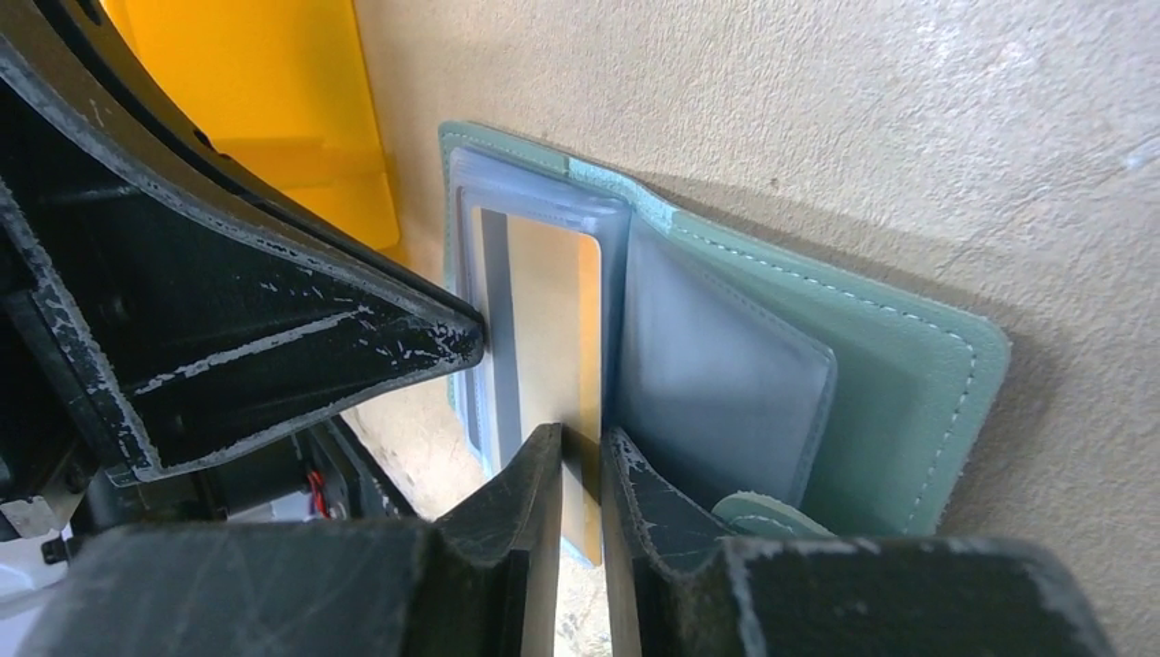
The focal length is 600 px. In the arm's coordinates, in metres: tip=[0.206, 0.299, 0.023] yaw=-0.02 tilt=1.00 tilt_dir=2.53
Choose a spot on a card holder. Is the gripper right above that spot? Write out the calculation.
Card holder: pixel (888, 386)
Where the gripper would land: (583, 441)
Offset right in the image ≈ 0.066 m
Offset up in the image ≈ 0.034 m
Image right, in the arm's axes = (cos(yaw), sin(yaw)) = (cos(-0.02), sin(-0.02)) = (1.000, -0.020)
Image up, in the arm's axes = (-sin(yaw), cos(yaw)) = (0.020, 1.000)
Move = offset right × image right + offset up × image up = 0.066 × (1.000, -0.020) + 0.034 × (0.020, 1.000) = (0.067, 0.033) m
New position = tip + move = (0.206, 0.299) + (0.067, 0.033) = (0.273, 0.332) m
Length of the move = √(0.067² + 0.033²) = 0.075 m
Lined up (within 0.02 m)? 0.075 ≥ 0.02, so no
